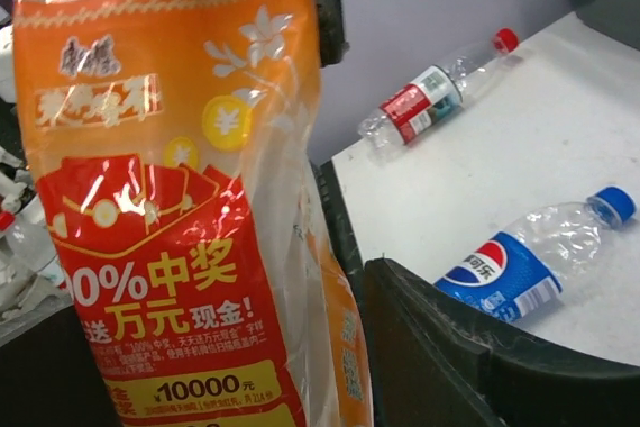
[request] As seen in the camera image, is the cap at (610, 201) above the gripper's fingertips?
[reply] yes
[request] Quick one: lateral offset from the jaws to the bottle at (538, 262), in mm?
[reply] 210 millimeters to the right
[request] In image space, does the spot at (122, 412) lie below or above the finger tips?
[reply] below
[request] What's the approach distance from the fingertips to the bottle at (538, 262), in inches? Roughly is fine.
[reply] about 5 inches
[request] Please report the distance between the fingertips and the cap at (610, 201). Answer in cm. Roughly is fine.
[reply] about 37 centimeters
